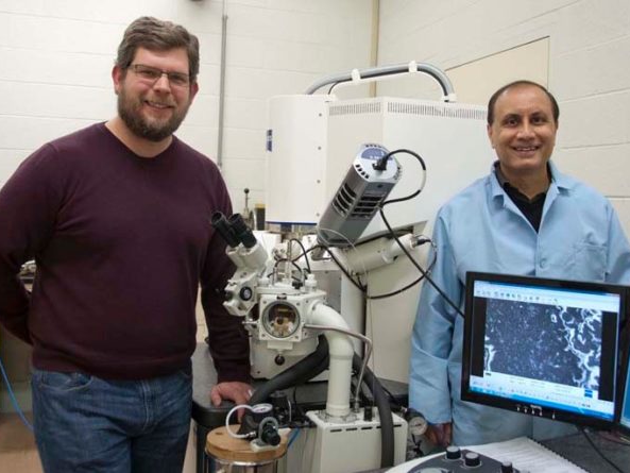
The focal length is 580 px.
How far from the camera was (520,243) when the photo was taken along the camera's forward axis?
1.36 m

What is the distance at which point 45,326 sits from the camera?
1282 millimetres

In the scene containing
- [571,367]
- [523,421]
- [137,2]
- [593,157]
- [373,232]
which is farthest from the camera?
[137,2]

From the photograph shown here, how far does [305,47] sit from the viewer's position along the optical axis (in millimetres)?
3656

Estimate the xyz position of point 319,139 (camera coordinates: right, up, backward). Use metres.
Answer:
(0.01, 0.29, -1.74)

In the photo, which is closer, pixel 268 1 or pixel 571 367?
pixel 571 367

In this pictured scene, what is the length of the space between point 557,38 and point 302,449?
1.86 m

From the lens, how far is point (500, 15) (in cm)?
264

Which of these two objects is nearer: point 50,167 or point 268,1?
point 50,167

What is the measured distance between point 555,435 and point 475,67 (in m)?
1.98

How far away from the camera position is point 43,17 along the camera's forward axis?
320cm

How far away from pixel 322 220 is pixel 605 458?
32.5 inches

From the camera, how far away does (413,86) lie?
3.39 meters

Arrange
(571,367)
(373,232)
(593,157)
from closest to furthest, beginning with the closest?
(571,367) → (373,232) → (593,157)

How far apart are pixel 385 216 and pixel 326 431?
57 cm

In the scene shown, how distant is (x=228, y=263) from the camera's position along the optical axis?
1.52 m

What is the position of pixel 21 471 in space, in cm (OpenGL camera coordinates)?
(-132, -106, -265)

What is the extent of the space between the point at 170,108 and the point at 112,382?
2.04 ft

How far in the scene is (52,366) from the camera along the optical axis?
1.27 m

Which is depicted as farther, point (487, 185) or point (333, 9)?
point (333, 9)

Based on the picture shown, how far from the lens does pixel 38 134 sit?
325 cm

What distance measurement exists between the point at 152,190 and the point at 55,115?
2.29m

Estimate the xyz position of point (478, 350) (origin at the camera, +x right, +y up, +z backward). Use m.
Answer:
(0.33, -0.23, -1.16)
